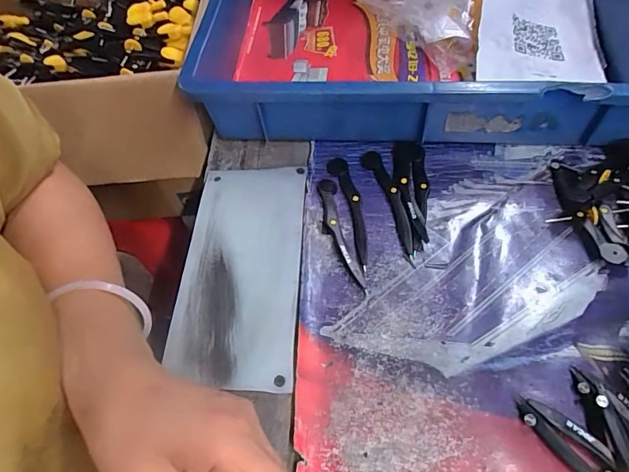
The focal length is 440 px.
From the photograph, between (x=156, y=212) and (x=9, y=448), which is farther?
(x=156, y=212)

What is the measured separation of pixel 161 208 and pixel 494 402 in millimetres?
452

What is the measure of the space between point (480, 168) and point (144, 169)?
33.8 cm

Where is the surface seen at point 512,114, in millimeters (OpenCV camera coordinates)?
(171, -105, 373)

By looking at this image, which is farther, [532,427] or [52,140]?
[52,140]

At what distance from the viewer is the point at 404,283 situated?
35.3 cm

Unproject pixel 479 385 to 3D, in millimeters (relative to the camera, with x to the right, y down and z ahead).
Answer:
(114, 103, 306)

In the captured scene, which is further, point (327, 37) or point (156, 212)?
point (156, 212)

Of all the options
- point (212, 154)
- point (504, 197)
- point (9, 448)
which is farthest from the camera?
point (212, 154)

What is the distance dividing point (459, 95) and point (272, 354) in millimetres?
250

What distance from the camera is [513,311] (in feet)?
1.09

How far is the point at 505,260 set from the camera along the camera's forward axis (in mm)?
356

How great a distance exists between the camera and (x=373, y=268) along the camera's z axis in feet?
1.19

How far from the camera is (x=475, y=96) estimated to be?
1.165 ft

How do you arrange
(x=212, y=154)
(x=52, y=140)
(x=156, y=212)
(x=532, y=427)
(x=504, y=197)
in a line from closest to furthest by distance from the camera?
(x=532, y=427) → (x=52, y=140) → (x=504, y=197) → (x=212, y=154) → (x=156, y=212)

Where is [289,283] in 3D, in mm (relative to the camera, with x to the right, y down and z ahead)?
(-19, 38, 357)

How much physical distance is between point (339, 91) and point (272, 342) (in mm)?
207

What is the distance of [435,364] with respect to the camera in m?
0.32

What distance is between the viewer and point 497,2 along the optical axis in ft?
1.52

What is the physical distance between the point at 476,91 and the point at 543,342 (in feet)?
0.65

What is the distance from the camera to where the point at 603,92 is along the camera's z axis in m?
0.34

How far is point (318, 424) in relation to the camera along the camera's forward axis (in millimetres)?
302

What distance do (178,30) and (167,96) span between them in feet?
0.38
